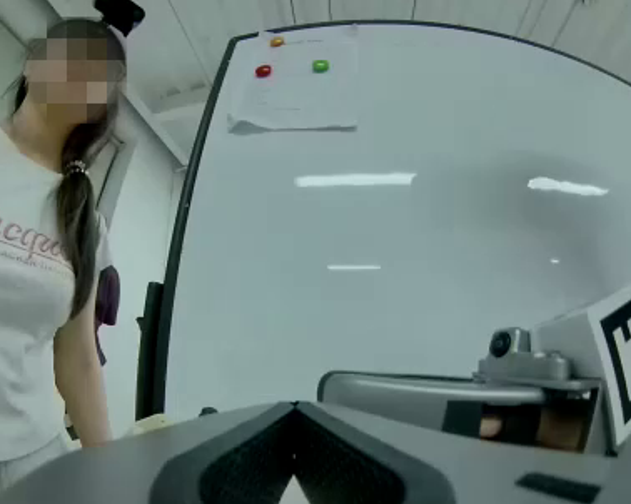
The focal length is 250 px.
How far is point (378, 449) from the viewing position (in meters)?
0.061

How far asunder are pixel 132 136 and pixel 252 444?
2.552 m

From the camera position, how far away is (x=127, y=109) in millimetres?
1740

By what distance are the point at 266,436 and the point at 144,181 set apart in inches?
94.84

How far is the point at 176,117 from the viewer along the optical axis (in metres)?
1.986

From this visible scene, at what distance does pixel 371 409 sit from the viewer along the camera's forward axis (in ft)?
0.309

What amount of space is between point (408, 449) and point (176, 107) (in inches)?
106.59

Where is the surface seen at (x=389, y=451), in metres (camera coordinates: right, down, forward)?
(0.023, 0.058, 0.059)

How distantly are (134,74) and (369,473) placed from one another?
264.4 cm

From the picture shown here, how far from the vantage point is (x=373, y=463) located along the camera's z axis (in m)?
0.056

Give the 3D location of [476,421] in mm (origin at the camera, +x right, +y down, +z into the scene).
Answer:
(68, 67, 81)

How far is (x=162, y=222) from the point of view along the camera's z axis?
6.614 ft

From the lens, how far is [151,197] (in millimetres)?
1927

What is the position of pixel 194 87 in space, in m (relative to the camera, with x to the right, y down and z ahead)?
(-1.025, -1.481, 1.910)

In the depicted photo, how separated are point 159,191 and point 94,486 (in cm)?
246.9

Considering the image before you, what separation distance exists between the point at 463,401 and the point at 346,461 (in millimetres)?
55

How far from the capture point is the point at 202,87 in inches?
75.95

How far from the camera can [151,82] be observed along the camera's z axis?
1.725m
